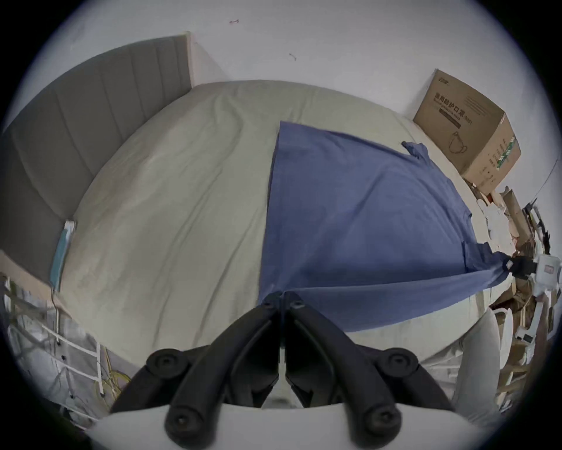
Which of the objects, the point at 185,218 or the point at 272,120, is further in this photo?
the point at 272,120

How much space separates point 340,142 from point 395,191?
0.179 m

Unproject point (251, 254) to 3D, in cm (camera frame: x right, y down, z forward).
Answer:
(-3.7, 3.6, 20.6)

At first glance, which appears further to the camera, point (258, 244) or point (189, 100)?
point (189, 100)

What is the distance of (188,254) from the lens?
19.6 centimetres

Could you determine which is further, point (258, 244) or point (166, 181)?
point (166, 181)

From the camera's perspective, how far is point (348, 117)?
0.482 meters

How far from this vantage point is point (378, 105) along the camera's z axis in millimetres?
730

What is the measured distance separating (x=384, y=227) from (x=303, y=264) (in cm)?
16.1

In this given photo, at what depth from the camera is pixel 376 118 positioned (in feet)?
1.811

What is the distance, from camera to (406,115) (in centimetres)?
78.5

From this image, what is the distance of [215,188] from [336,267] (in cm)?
21.7

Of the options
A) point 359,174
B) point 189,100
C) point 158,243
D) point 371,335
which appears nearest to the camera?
point 371,335

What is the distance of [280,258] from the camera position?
205 mm

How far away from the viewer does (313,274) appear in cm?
19.7

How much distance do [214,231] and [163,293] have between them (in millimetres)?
110

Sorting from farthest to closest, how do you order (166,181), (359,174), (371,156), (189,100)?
1. (189,100)
2. (371,156)
3. (359,174)
4. (166,181)

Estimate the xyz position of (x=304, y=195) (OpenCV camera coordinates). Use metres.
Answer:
(0.038, -0.048, 0.262)

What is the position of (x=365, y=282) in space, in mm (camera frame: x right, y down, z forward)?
(112, 76, 197)

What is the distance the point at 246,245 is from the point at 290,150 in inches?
8.81

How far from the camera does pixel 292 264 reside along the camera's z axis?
0.659 ft

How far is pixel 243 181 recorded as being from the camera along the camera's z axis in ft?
0.873

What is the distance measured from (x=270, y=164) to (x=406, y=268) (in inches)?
11.65
